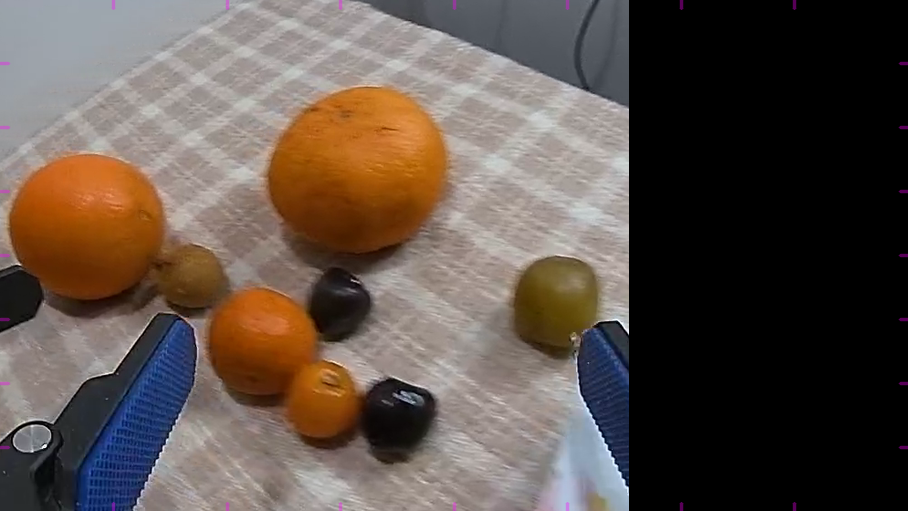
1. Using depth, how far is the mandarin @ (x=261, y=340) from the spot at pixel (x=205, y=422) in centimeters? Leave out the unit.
4.4
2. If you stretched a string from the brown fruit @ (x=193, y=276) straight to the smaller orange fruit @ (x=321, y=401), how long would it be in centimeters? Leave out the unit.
7.9
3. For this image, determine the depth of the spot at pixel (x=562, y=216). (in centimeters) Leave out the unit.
22.5
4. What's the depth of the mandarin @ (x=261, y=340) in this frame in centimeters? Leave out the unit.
18.5
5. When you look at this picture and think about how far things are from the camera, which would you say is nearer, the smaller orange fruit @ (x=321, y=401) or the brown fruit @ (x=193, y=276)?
smaller orange fruit
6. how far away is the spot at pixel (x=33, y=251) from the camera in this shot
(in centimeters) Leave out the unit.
22.0
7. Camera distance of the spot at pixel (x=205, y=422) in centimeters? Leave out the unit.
20.1
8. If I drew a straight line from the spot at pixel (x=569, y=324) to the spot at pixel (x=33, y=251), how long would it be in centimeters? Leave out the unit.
21.1
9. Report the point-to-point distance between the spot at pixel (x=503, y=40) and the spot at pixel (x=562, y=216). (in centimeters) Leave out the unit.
35.3
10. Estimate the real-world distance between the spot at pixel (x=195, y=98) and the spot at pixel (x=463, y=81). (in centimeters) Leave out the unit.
16.2
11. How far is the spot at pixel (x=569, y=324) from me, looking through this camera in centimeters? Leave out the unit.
17.5
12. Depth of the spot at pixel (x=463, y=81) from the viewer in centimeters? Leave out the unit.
29.1
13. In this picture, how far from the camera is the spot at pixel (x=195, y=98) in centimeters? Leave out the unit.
33.5
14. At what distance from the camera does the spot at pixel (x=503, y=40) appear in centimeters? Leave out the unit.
50.6
